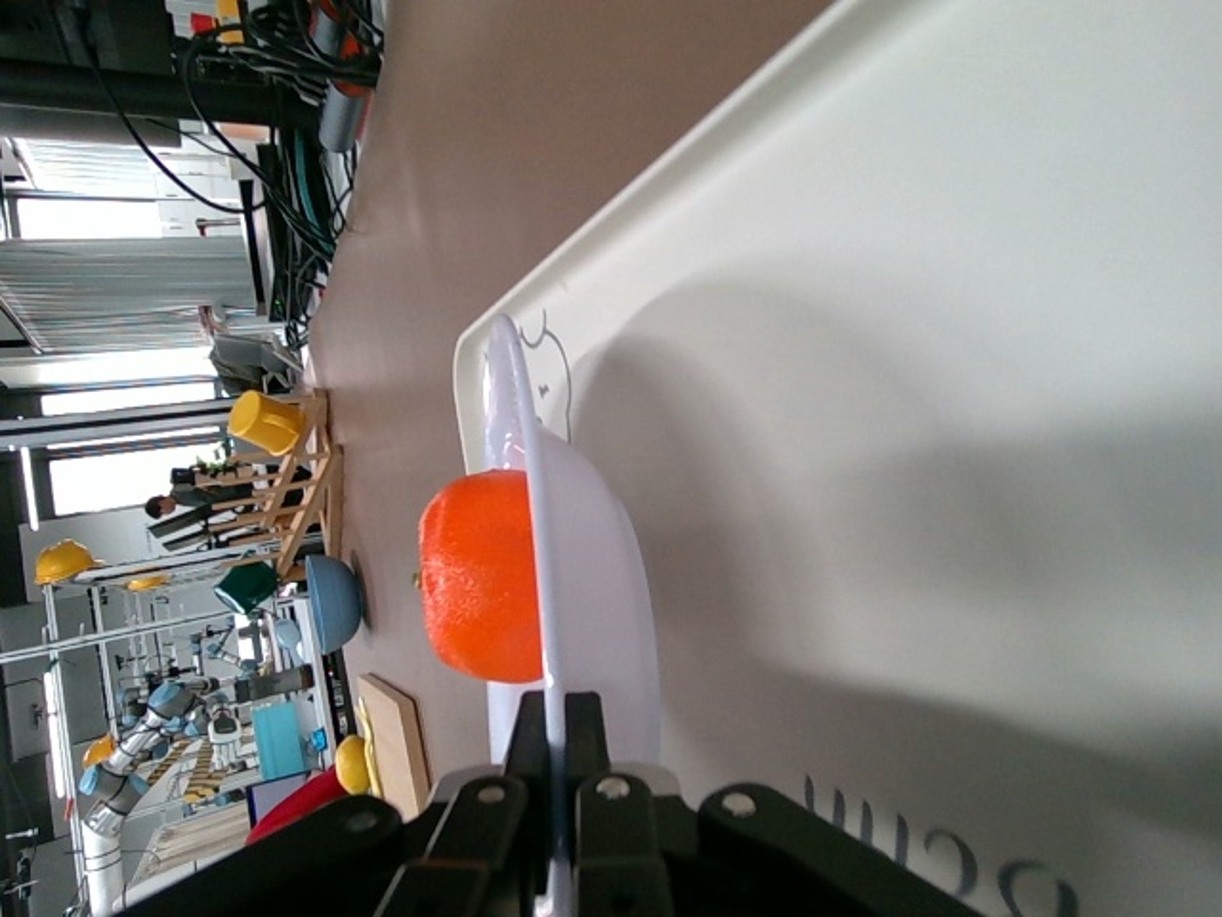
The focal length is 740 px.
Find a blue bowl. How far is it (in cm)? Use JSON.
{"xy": [337, 602], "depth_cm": 95.0}
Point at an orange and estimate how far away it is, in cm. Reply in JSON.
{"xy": [478, 549], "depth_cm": 21.6}
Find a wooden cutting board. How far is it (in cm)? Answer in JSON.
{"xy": [392, 711], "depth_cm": 79.2}
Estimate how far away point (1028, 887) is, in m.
0.150
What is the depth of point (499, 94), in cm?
34.7
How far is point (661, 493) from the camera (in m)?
0.257
